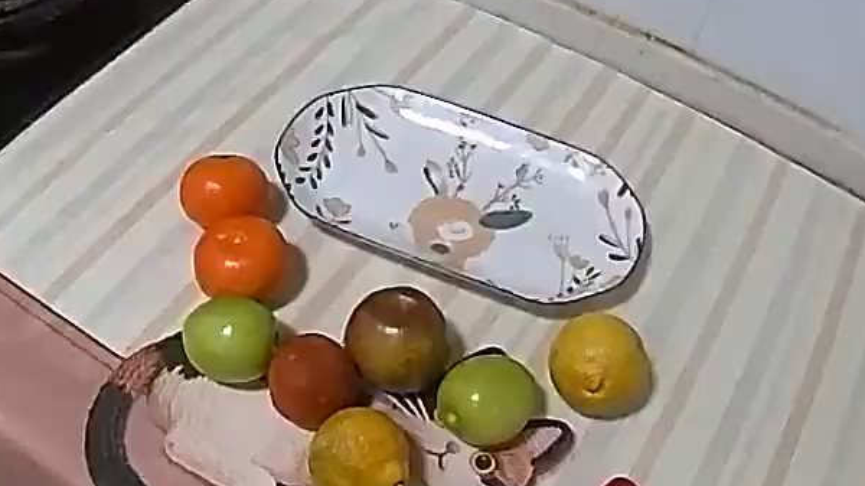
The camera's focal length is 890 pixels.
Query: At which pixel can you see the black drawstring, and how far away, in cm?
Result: black drawstring not visible
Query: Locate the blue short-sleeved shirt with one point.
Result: no blue short-sleeved shirt in this image
